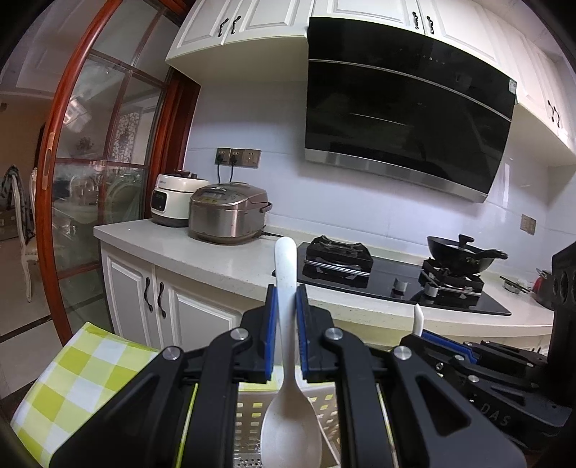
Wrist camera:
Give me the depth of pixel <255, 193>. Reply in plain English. From the viewpoint of this photo, pixel <255, 193> is 820 millimetres away.
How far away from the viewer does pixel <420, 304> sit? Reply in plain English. The distance between the lens and pixel <420, 304> is 475 millimetres.
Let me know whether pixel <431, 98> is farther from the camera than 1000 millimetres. no
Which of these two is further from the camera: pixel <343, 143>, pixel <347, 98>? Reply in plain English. Of pixel <343, 143> and pixel <347, 98>, the one sitting further away is pixel <343, 143>.
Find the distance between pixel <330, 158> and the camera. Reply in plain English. The range from the camera to pixel <330, 158> is 887 millimetres.
